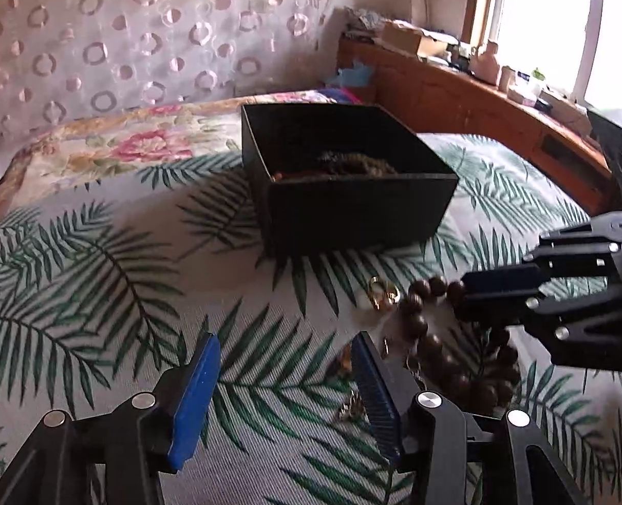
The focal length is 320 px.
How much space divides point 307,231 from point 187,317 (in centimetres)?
8.4

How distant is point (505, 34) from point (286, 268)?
85.04 inches

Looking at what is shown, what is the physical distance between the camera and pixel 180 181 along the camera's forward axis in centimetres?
24.8

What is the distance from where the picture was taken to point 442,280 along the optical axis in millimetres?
185

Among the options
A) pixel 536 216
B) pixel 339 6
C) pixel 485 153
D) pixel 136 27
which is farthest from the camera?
pixel 339 6

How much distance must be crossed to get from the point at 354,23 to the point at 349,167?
2.119 metres

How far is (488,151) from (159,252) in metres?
0.434

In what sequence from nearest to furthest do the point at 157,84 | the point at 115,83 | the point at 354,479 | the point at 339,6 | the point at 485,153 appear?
the point at 354,479
the point at 485,153
the point at 115,83
the point at 157,84
the point at 339,6

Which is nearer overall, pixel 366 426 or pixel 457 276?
pixel 366 426

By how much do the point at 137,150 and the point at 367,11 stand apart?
6.107 ft

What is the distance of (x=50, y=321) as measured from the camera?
0.138 m

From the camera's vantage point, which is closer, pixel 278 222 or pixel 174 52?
pixel 278 222

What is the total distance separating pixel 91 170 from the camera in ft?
2.446

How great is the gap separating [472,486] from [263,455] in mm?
102

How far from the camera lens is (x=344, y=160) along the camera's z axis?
10.19 inches

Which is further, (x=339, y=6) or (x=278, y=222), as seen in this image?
(x=339, y=6)

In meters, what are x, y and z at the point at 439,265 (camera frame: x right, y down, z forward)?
(0.090, 0.009, 0.208)

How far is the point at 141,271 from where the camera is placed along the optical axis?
0.176 meters

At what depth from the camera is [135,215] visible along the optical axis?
0.212 meters

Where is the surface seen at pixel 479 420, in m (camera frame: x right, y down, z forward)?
(0.049, 0.047, 0.071)

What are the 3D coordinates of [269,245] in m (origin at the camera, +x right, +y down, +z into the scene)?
(-0.025, -0.004, 0.189)

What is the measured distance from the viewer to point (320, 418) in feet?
0.422

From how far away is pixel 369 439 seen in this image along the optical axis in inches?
4.85
